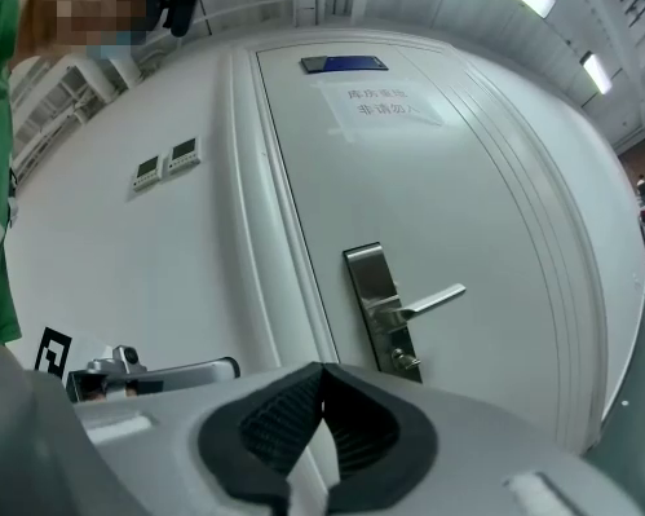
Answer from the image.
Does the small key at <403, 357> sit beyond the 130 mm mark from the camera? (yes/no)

Yes

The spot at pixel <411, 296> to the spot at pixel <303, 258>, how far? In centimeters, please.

21.9 cm

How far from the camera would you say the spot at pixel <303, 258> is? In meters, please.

0.355 m

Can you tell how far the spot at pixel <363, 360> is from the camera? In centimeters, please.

31.8 cm

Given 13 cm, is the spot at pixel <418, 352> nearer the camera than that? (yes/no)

No

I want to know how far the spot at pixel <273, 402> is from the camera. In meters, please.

0.066 m

